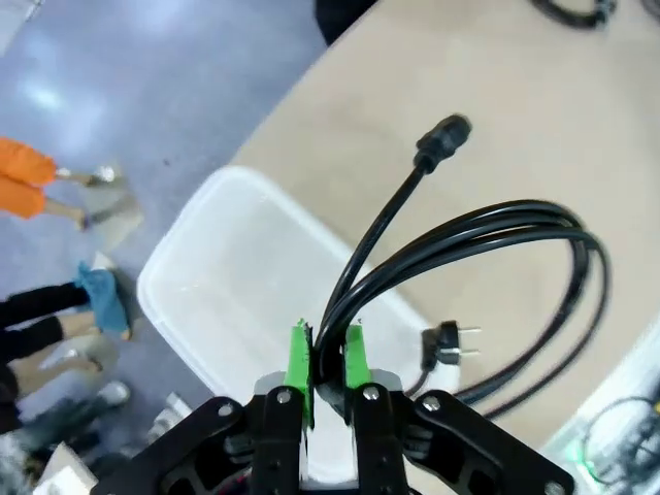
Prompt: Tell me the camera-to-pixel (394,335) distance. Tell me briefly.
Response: Estimated at 46.1 cm.

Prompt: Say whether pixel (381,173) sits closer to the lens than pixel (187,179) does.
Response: Yes

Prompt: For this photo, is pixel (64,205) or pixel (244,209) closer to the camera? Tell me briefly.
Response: It's pixel (244,209).

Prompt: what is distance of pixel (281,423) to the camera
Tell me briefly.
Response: 9.5 cm from the camera.

